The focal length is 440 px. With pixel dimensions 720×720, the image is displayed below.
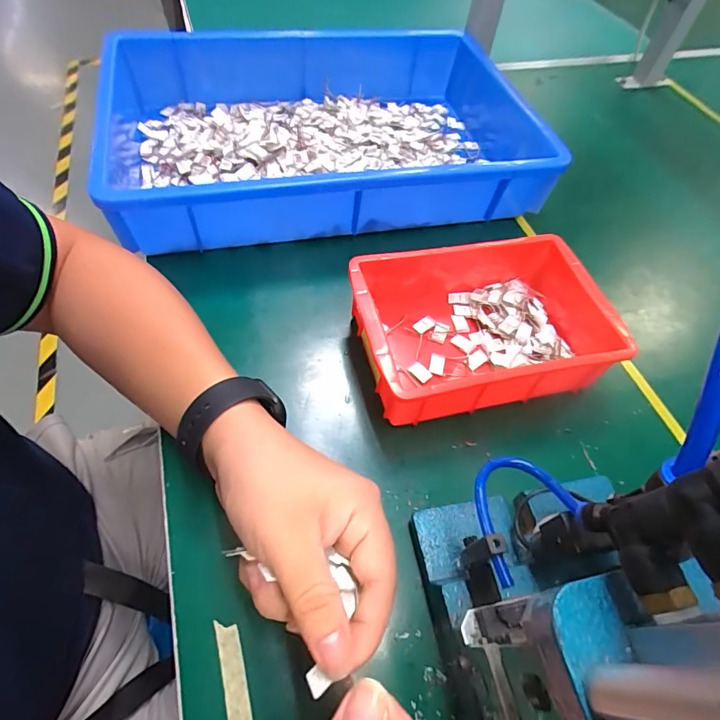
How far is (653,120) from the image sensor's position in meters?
0.576

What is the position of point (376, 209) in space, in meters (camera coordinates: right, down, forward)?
(0.015, -0.141, 0.409)

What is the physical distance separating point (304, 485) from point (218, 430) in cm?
6.0

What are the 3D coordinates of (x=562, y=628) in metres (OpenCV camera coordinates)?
(0.055, 0.073, 0.118)

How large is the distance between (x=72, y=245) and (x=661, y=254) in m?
0.553

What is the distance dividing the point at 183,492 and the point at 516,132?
1.692 ft

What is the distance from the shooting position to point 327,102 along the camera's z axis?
515 millimetres

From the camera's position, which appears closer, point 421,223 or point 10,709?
point 10,709

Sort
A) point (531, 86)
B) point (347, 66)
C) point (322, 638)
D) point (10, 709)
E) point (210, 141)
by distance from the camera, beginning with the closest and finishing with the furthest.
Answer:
point (322, 638), point (10, 709), point (210, 141), point (347, 66), point (531, 86)

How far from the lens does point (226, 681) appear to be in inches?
9.57

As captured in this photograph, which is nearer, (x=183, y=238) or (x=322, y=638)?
(x=322, y=638)

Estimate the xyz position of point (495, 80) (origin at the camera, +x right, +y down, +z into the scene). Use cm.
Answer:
(15.4, -31.6, 49.4)

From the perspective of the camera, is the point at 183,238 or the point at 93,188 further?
the point at 183,238

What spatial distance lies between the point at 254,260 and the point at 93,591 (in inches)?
12.91

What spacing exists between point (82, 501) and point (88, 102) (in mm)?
1443

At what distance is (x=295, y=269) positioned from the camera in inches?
16.23

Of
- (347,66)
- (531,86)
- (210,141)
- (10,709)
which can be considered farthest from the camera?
(531,86)

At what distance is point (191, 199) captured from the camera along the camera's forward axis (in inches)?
13.50

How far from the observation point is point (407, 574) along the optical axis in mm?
283

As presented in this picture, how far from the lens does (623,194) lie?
497 millimetres

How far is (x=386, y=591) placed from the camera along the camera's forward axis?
212 mm

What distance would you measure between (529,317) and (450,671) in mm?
276

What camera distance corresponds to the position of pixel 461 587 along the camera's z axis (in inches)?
9.86
